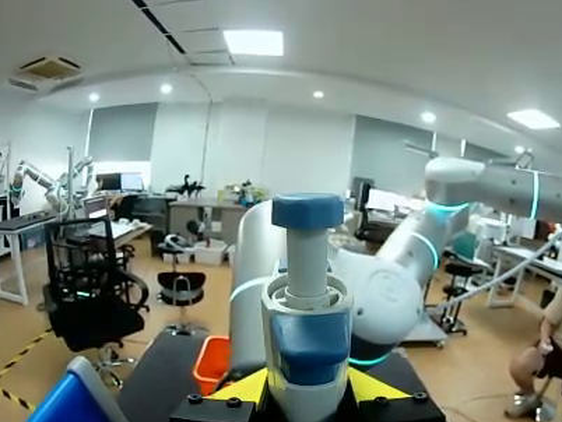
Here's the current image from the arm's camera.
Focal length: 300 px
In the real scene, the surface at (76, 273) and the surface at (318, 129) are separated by 4.6 meters, point to point.
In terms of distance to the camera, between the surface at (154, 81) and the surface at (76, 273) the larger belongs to the surface at (154, 81).
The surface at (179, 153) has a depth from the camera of 5.3 meters.
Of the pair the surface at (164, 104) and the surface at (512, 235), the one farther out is the surface at (164, 104).
